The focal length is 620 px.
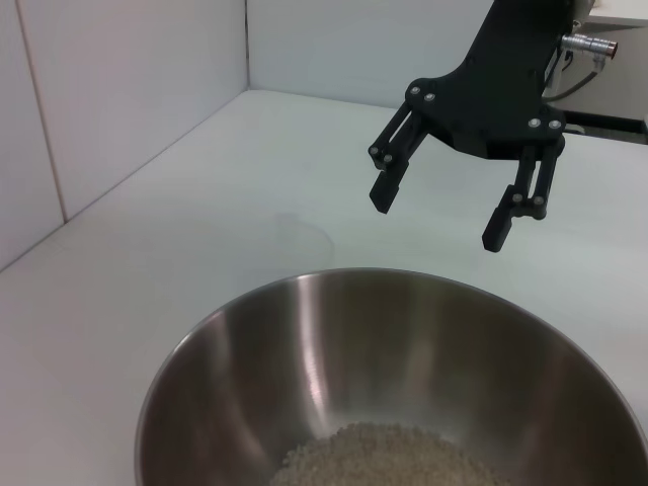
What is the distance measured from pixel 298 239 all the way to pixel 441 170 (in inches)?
8.34

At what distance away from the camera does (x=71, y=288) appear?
0.488 meters

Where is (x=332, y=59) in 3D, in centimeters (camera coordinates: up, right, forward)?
(25.0, 2.1, 82.8)

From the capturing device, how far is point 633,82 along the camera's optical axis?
2035 mm

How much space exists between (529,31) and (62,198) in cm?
40.8

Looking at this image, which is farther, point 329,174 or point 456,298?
point 329,174

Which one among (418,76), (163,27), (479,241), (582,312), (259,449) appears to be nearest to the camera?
(259,449)

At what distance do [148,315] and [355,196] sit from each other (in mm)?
252

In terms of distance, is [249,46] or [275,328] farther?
[249,46]

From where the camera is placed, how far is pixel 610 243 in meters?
0.563

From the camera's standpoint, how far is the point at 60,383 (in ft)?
1.329

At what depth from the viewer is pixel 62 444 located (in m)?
0.365

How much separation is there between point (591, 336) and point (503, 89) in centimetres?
21.2

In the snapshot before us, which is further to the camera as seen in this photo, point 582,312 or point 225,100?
point 225,100

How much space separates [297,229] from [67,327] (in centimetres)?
21.5

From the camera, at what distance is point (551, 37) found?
0.345 meters

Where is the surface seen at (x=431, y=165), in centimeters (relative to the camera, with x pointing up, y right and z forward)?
(8.9, 12.8, 68.9)

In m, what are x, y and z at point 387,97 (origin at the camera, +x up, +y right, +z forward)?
(0.200, 0.095, 0.833)

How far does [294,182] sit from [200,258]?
6.33 inches

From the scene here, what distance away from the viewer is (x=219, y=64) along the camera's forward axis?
2.571 feet

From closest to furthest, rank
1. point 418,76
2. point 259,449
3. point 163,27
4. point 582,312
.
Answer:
point 259,449 → point 582,312 → point 163,27 → point 418,76

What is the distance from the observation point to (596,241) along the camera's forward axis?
566 mm

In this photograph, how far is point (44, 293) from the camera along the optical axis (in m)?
0.482
